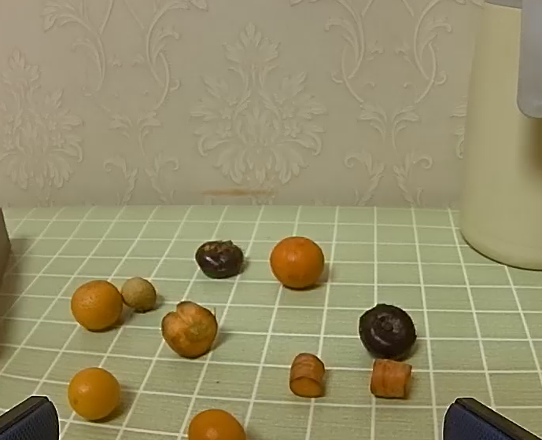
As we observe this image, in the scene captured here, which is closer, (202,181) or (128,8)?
(128,8)

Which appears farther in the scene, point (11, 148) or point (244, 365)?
point (11, 148)

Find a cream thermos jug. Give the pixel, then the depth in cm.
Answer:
[537,111], 37.5 cm

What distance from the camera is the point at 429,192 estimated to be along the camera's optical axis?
0.61 meters

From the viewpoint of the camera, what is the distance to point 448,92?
1.845 ft

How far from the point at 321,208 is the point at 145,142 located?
0.674 ft

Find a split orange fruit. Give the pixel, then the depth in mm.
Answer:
(189, 329), 394 mm

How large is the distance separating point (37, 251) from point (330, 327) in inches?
12.48

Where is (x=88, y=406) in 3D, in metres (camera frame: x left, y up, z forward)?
(0.114, -0.115, 0.342)

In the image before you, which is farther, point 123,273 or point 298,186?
point 298,186

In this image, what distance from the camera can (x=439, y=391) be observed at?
1.175 feet

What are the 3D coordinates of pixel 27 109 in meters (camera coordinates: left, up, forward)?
(0.281, 0.132, 0.636)

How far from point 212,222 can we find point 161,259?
8.0cm

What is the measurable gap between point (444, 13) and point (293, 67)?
16.0cm

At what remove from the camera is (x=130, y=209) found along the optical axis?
2.068 ft

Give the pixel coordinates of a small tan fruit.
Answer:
(138, 294)

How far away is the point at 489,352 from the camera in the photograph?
388 millimetres

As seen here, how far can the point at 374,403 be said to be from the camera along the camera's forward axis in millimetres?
354

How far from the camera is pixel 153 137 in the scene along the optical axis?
24.88 inches

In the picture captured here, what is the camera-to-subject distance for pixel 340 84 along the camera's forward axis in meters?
0.58
